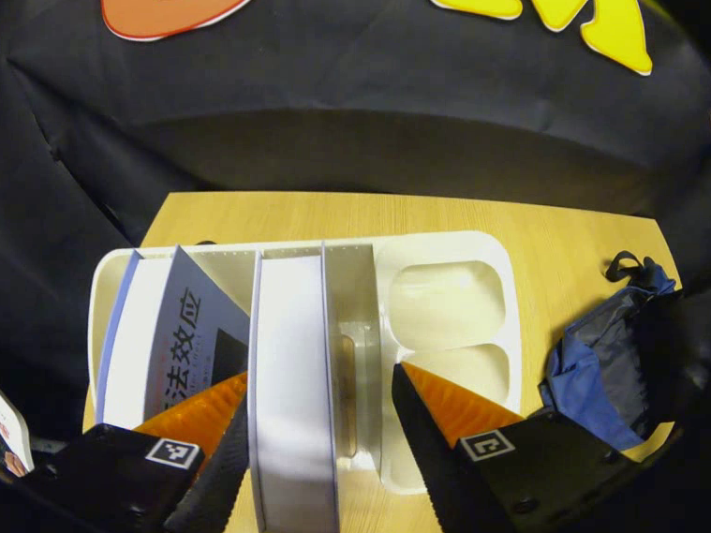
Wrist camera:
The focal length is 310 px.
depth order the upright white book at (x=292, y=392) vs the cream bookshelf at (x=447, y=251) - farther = cream bookshelf
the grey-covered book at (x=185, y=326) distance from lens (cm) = 14.0
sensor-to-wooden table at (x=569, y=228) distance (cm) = 46.0
